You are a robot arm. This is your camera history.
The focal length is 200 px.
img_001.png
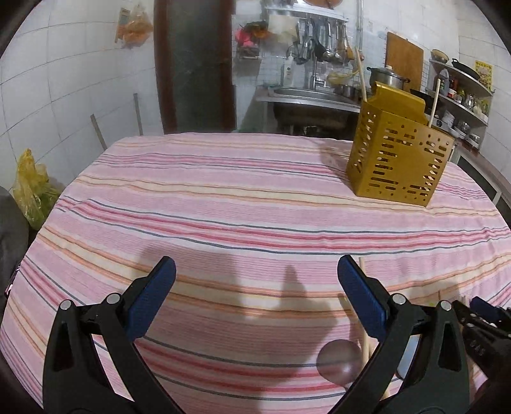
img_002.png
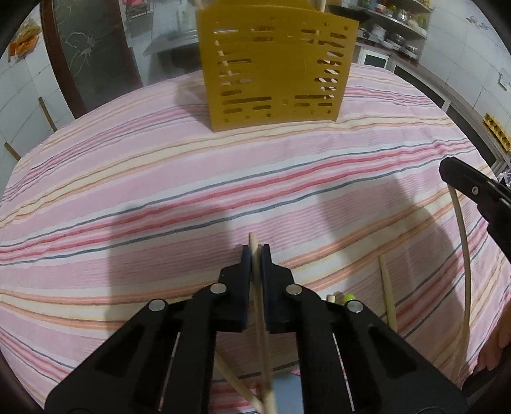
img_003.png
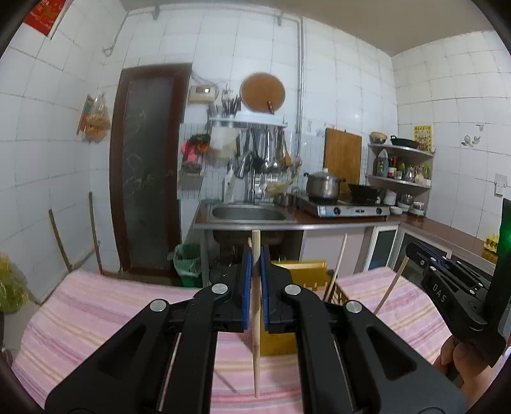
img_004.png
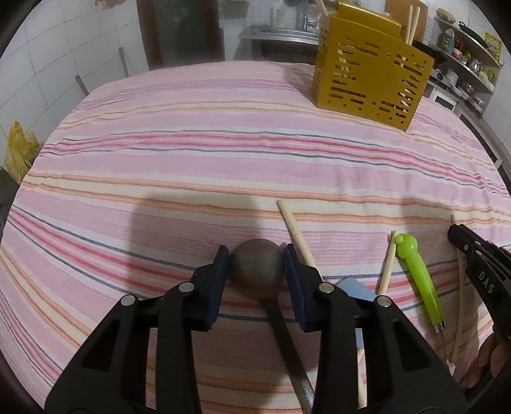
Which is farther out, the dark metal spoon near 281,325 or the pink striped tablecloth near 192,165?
The pink striped tablecloth.
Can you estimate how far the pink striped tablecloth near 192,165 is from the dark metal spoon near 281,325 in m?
0.142 m.
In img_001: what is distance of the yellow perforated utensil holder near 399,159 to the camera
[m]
0.212 m.
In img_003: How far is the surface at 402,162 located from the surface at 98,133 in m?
2.838 m.
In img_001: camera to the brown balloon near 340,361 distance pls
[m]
0.102 m.
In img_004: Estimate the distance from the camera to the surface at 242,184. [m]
0.154 m.
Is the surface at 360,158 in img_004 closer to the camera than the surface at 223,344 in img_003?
Yep.
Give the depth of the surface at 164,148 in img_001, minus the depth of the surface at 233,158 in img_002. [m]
0.185 m.
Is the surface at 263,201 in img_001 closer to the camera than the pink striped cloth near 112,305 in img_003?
Yep.
